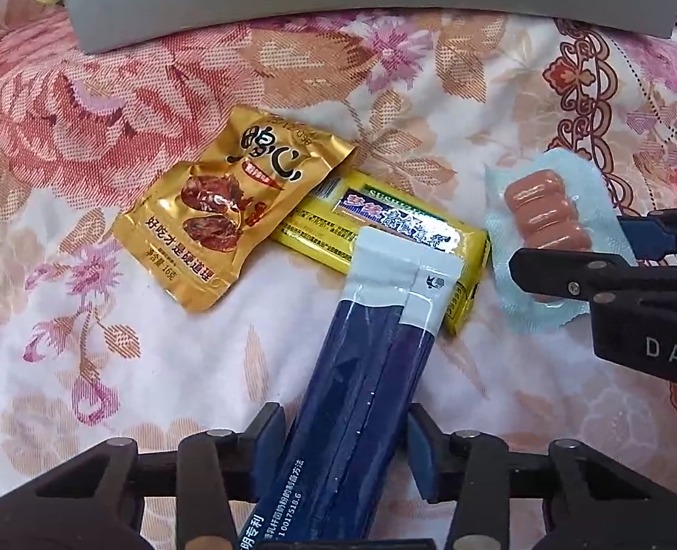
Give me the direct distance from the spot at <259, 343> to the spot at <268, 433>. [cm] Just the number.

5

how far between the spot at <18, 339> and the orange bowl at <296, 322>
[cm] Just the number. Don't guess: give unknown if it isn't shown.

unknown

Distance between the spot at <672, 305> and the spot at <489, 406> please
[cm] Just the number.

8

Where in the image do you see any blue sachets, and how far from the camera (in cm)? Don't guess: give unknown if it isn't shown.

<360, 373>, 15 centimeters

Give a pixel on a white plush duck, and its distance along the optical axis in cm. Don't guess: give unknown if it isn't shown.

unknown

